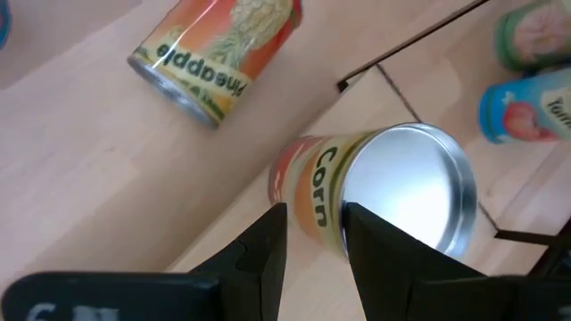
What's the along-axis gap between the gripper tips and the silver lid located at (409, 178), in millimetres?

Around 15 millimetres.

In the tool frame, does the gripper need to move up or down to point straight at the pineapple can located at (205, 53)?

Up.

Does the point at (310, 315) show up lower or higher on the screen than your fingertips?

Lower.

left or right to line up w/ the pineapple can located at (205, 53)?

Left.

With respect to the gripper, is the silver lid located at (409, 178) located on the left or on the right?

Right.

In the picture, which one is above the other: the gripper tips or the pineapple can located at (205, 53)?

The pineapple can located at (205, 53).

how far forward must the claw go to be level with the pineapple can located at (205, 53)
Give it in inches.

Around 2.8 inches.

